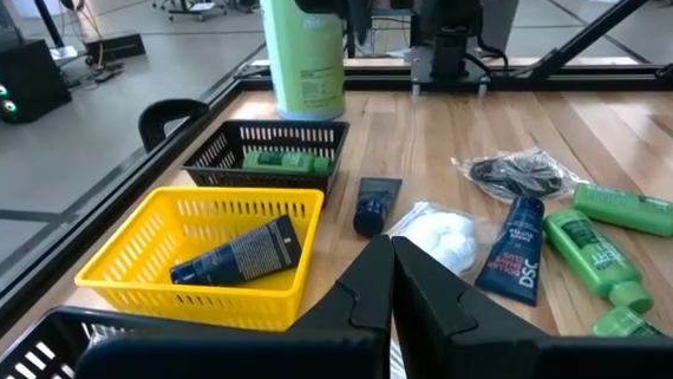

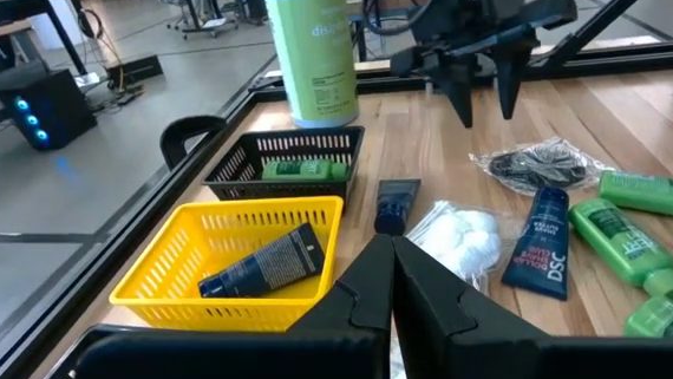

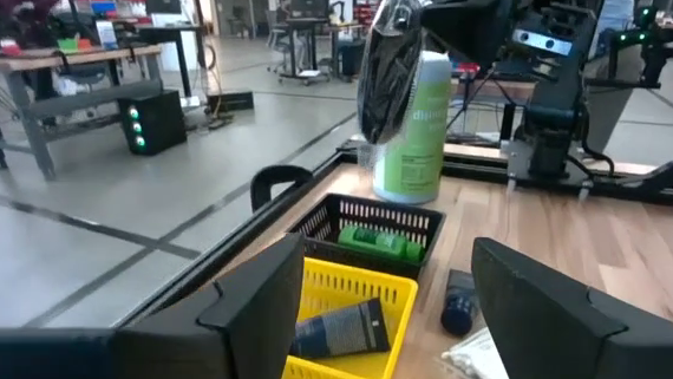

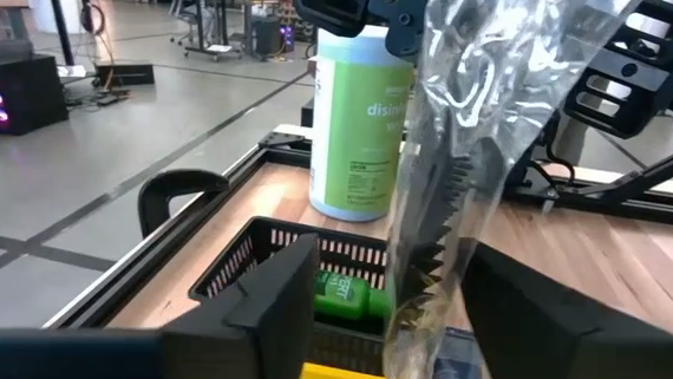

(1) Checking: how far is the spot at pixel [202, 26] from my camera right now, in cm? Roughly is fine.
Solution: The depth is 523 cm.
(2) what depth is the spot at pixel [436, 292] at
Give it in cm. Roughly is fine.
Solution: Looks like 9 cm.
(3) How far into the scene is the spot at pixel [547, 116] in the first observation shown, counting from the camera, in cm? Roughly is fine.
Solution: Looks like 53 cm.
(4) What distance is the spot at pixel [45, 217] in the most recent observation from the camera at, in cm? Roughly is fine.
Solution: I'd estimate 190 cm.
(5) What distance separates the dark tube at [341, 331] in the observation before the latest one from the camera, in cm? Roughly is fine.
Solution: About 32 cm from the camera.
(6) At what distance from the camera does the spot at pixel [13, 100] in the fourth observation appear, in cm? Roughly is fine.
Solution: 267 cm, roughly.
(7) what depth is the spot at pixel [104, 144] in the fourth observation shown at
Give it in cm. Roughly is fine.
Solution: 273 cm or so.
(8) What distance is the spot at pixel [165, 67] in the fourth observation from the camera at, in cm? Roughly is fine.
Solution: Around 480 cm.
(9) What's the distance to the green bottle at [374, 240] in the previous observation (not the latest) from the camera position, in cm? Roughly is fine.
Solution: Its depth is about 44 cm.
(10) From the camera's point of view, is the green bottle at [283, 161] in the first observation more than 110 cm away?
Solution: nope
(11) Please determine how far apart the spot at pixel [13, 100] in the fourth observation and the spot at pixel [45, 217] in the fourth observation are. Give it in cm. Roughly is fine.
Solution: My estimate is 132 cm.
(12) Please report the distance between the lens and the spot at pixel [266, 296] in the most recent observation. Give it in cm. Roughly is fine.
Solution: Looks like 7 cm.
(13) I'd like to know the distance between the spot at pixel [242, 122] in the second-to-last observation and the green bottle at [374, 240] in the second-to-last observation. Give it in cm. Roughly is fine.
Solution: The distance is about 397 cm.
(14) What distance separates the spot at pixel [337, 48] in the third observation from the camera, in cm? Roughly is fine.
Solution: Roughly 575 cm from the viewpoint.
